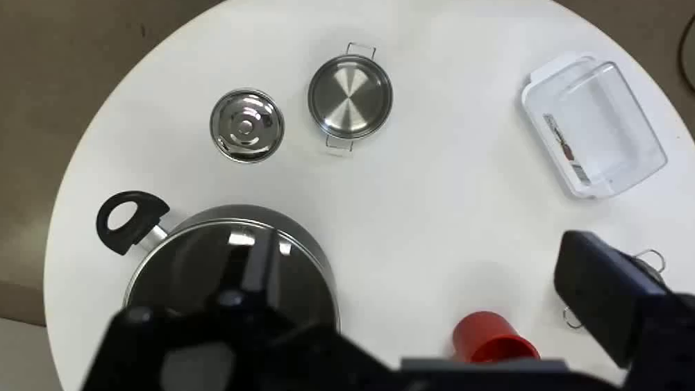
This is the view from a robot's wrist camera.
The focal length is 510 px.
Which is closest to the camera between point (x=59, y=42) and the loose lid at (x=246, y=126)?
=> the loose lid at (x=246, y=126)
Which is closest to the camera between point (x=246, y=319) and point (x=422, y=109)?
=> point (x=246, y=319)
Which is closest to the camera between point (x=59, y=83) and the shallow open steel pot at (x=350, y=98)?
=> the shallow open steel pot at (x=350, y=98)
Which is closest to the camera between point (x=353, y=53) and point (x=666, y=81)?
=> point (x=353, y=53)
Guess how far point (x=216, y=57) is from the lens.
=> approximately 63.6 cm
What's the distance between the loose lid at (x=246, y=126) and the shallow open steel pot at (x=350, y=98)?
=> approximately 13.7 cm
